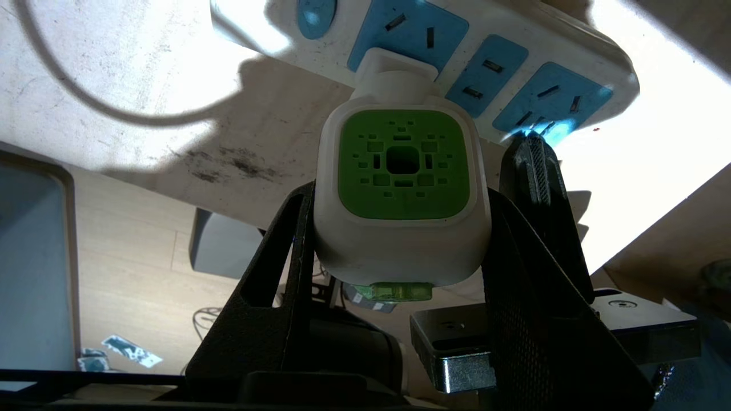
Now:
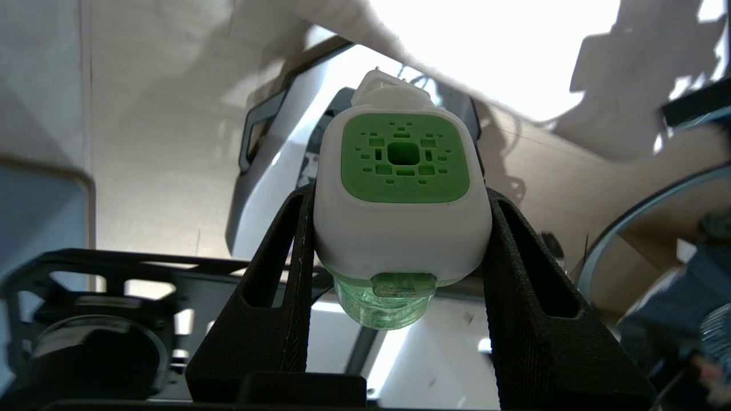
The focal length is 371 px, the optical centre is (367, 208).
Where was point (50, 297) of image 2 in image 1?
out of view
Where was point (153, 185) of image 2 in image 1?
[128, 185]
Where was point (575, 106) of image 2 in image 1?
hidden
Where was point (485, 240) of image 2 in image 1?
on the gripper
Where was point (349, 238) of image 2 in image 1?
moved
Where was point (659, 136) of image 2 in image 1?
hidden
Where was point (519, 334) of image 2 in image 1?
on the gripper
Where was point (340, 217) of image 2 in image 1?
moved
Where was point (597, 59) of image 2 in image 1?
hidden
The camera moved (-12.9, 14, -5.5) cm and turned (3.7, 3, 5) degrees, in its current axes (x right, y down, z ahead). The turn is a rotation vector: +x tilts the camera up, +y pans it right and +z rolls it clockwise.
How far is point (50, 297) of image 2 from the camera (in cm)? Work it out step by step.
In image 1: out of view, so can't triangulate
Depth by eye ≈ 28.2 cm
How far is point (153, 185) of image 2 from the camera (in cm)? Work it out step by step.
In image 1: (128, 185)
Lens distortion: small
With the camera's turn undone = (128, 185) rotated by (-3.7, -3, -5) degrees = (99, 231)
Parallax in x = 99 - 153 = -54 px
Pixels from centre = 99 - 367 = -268 px
Depth = (focal length * move right - pixels from centre * move ahead) / parallax = (371 * (-12.9) - (-268) * (-5.5)) / (-54) = (-4785.9 - 1474) / (-54) = -6259.9 / (-54) = 115.9 cm
